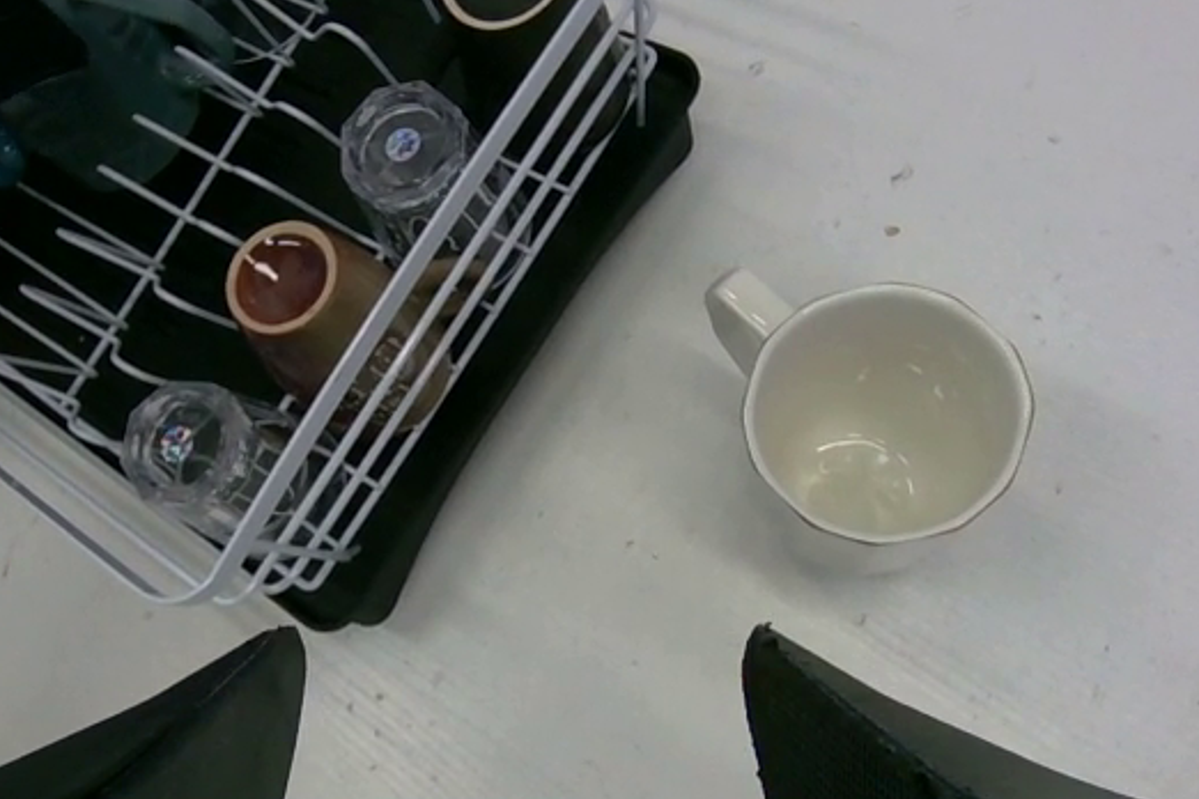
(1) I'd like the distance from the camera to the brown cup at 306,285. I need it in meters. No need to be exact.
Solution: 0.30 meters.
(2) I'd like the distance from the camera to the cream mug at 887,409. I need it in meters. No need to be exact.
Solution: 0.33 meters.
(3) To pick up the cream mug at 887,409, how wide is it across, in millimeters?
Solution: 81 millimeters.
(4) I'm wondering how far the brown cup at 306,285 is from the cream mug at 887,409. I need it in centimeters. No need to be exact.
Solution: 21 centimeters.
